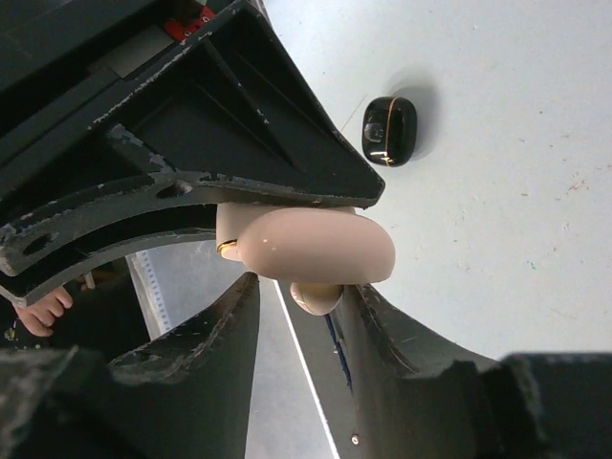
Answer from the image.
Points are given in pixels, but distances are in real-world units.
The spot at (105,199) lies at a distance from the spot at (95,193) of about 0.1 in.
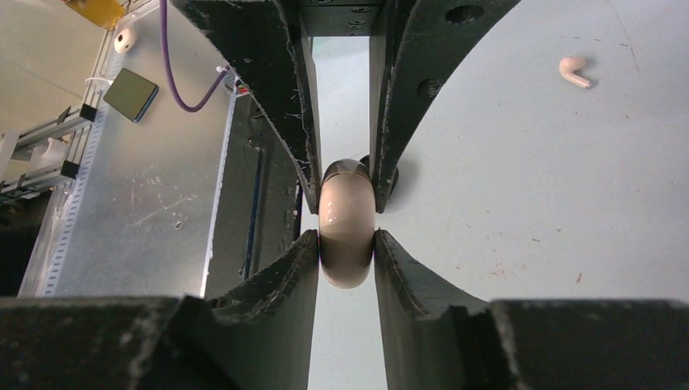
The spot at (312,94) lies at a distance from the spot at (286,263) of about 2.2 in.
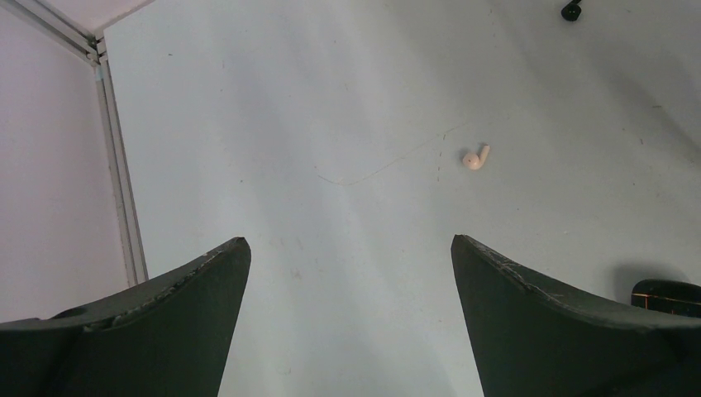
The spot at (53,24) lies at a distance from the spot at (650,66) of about 29.8 in.
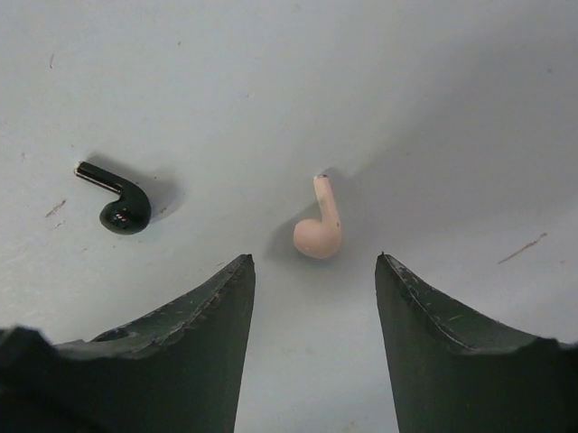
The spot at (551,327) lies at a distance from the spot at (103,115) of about 8.6 in.
